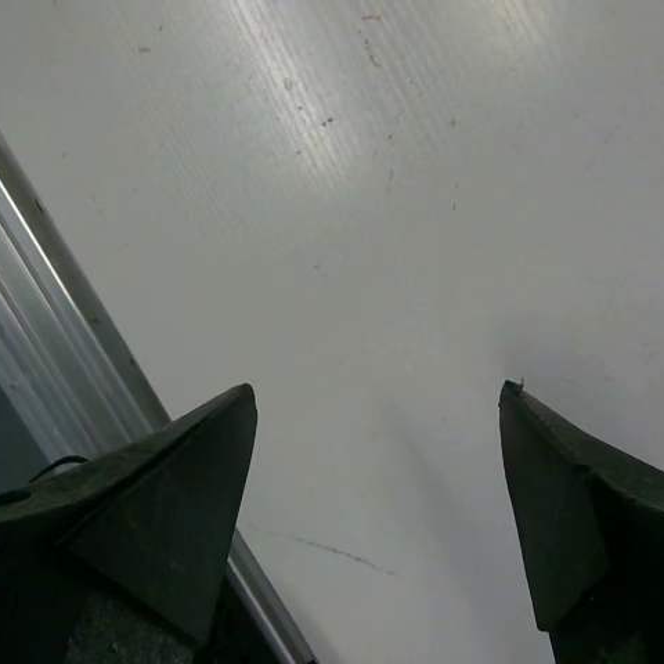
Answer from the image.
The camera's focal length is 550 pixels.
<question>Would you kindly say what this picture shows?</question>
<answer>It shows two dark gripper fingers over a pale, speckled surface bordered by a metal rail on the left.</answer>
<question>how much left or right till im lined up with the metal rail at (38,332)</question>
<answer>Roughly 0.225 meters to the left for the metal rail at (38,332).</answer>
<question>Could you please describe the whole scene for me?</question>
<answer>A pale, smooth surface with small specks and a dark scuff mark fills most of the view, with soft light reflecting near the top. A silvery metal rail runs diagonally along its left edge. Two dark gripper fingers reach in from the lower corners, with nothing held between them.</answer>
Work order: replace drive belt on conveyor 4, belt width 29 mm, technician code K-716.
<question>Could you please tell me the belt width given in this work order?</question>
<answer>29 mm</answer>
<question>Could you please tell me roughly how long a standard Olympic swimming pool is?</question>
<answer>A standard Olympic swimming pool is 50 metres long.</answer>
